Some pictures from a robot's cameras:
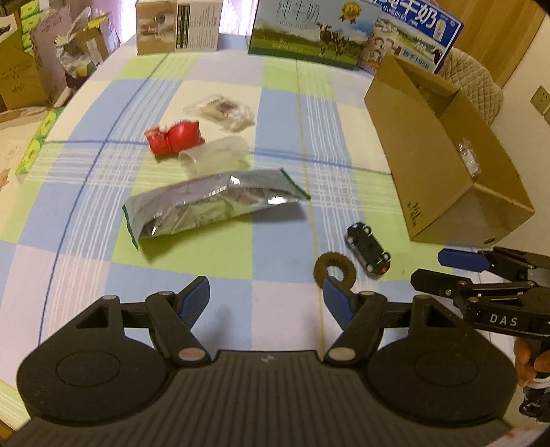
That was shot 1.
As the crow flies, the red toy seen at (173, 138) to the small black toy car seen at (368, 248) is 25.9cm.
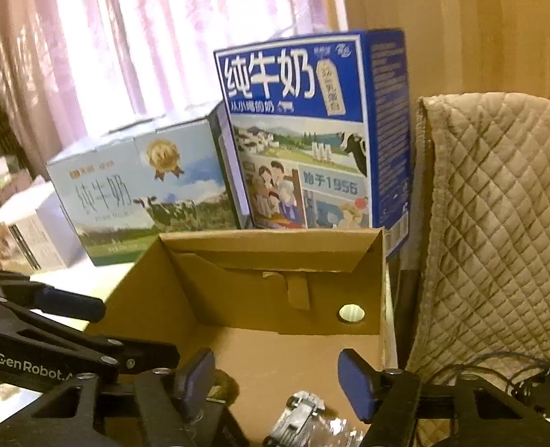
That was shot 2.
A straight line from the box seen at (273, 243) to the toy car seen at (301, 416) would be 14.5cm long.
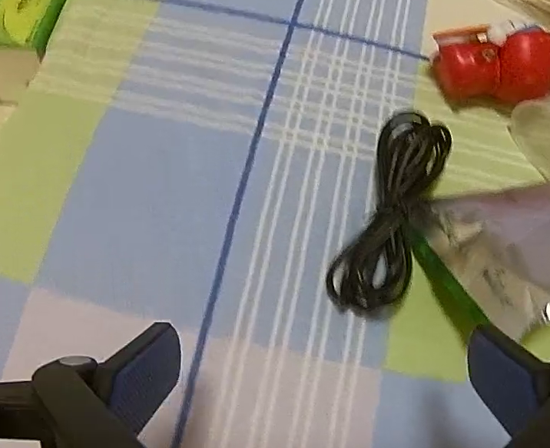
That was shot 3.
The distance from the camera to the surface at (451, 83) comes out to 27.2cm.
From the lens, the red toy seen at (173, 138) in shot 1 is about 28.1cm away.
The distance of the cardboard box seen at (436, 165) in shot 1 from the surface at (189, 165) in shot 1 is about 31.3cm.
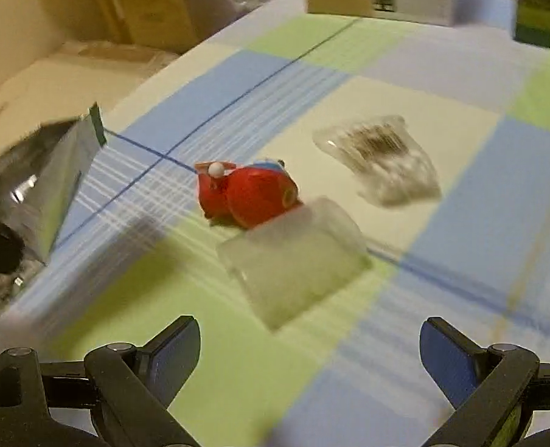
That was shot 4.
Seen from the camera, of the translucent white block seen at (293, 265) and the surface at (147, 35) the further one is the surface at (147, 35).
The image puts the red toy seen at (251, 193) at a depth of 26.9cm.
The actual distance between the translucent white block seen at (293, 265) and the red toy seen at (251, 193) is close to 4.9cm.
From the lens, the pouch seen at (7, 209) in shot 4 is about 20.7cm away.
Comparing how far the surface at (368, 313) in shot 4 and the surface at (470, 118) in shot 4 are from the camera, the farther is the surface at (470, 118) in shot 4.
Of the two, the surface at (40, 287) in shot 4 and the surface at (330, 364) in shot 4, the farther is the surface at (40, 287) in shot 4.
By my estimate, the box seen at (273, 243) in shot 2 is 28.9cm from the camera.
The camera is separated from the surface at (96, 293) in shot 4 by 28.2cm.
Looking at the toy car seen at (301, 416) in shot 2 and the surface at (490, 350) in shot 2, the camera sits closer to the toy car seen at (301, 416) in shot 2.
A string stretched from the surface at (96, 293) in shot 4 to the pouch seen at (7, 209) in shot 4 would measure 9.4cm.
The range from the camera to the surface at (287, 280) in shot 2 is 30.8cm.
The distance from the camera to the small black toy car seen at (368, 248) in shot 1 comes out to 26.9cm.
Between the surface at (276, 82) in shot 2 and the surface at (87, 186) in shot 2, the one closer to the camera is the surface at (276, 82) in shot 2.
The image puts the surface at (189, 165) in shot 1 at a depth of 30.7cm.
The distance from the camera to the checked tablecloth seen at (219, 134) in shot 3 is 26.4cm.
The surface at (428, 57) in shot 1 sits 44.9cm from the camera.
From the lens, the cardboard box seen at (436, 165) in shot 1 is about 26.4cm away.
